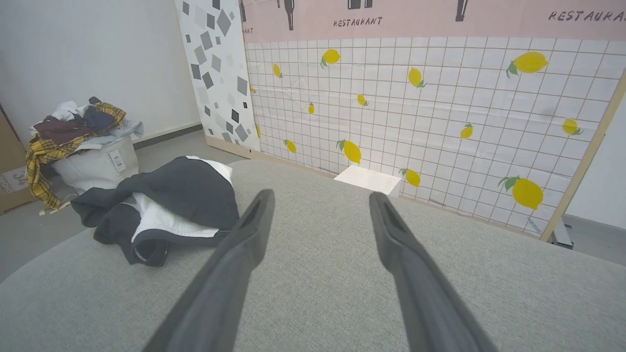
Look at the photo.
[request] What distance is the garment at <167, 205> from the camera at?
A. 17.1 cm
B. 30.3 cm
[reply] B.
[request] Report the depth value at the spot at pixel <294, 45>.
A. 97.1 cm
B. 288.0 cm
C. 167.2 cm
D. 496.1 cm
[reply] A.
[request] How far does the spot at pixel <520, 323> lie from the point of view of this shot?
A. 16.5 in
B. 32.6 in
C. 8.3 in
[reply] C.
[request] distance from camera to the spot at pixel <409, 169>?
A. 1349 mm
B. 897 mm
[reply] B.
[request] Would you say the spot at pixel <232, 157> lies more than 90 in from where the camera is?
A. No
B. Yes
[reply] A.
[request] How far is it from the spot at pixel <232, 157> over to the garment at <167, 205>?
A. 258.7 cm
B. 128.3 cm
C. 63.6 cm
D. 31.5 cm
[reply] B.
